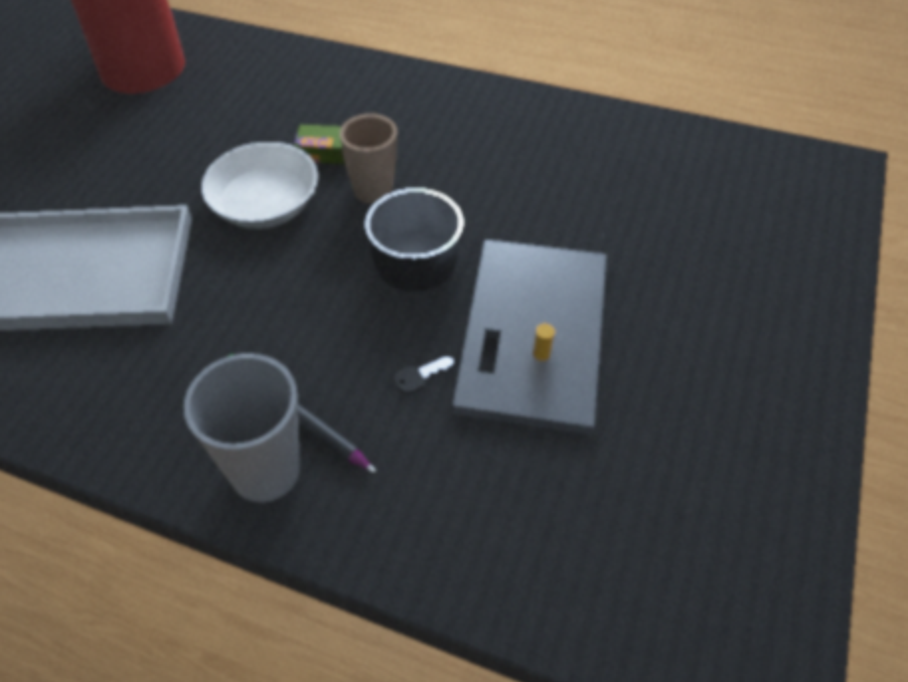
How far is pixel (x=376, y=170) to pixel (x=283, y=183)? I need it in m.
Approximately 0.101 m.
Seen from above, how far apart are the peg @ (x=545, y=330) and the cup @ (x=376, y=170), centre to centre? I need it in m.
Approximately 0.233 m.
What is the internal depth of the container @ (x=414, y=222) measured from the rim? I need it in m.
Approximately 0.041 m.
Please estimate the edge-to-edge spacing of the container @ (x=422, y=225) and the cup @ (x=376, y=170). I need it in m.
Approximately 0.035 m.
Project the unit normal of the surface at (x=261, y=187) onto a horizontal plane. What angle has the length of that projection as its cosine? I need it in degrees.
Approximately 90 degrees.
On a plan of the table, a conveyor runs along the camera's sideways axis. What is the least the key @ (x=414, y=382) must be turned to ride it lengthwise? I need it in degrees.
Approximately 30 degrees.
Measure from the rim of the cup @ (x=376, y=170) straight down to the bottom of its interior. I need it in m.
Approximately 0.061 m.
